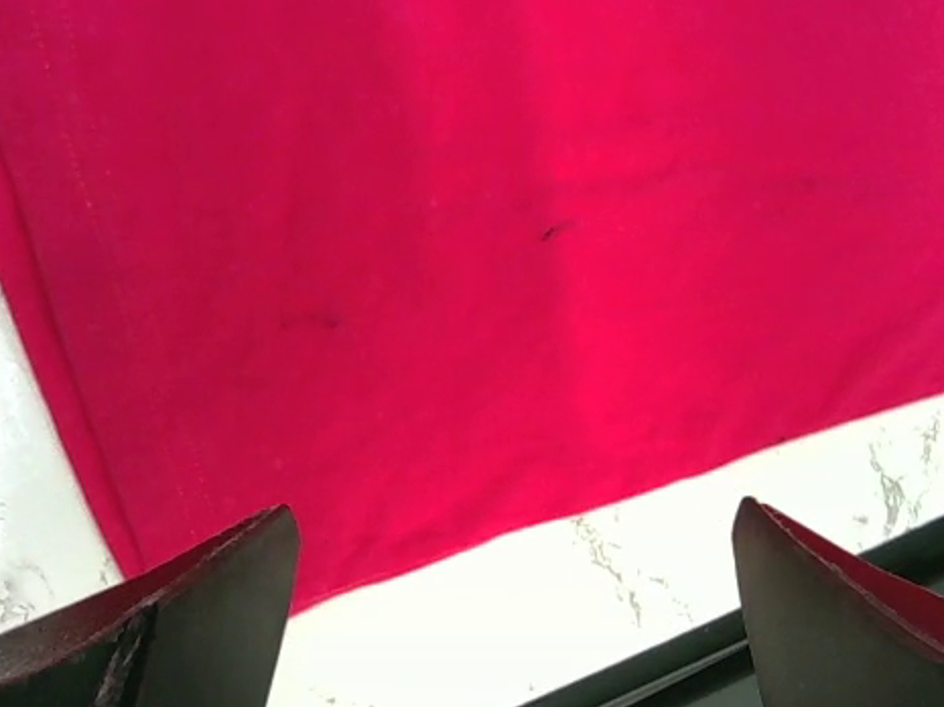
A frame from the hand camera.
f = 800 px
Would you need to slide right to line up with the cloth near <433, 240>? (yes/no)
No.

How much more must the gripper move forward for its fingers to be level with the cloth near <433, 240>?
Approx. 11.5 centimeters.

